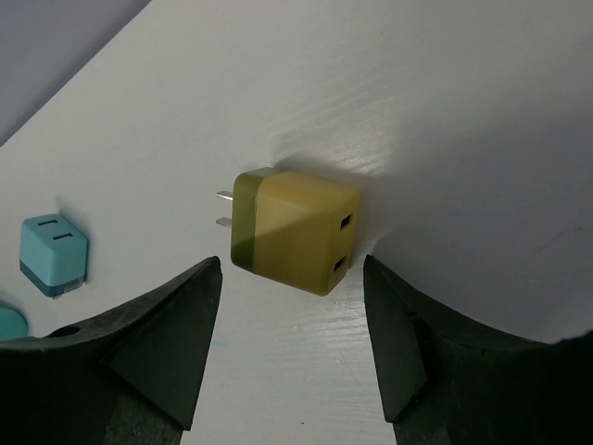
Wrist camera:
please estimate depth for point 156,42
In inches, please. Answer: 7.0 in
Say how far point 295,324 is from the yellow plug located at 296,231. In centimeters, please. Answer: 6.8 cm
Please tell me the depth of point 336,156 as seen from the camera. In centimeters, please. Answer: 14.7 cm
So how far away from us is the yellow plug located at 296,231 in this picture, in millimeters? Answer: 133 mm
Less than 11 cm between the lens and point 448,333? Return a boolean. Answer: true
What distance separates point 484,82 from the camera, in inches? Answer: 4.5 in
